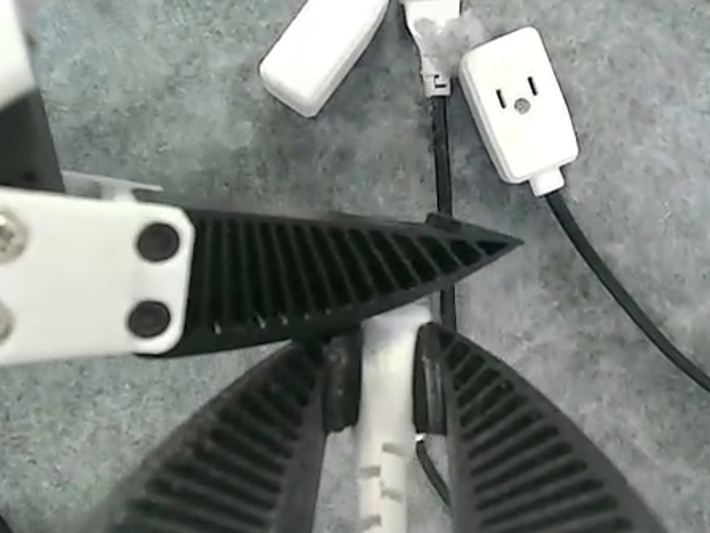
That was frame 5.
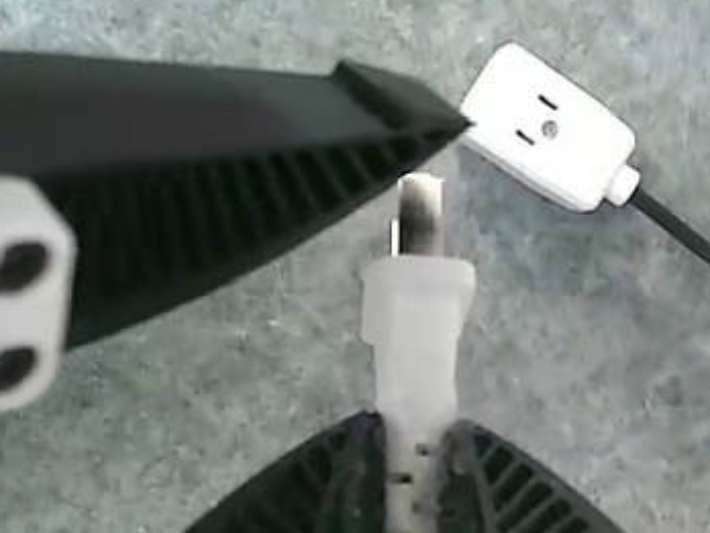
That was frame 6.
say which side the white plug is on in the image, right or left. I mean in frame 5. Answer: Right
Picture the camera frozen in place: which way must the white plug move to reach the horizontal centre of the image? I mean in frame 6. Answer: Left
